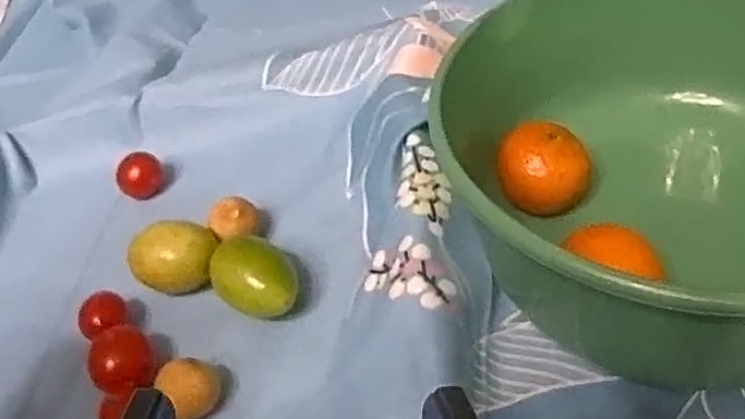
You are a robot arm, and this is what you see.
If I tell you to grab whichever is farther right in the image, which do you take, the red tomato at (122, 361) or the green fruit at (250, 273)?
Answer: the green fruit
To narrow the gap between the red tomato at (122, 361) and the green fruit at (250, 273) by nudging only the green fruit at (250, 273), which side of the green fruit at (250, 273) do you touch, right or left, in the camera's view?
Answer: right
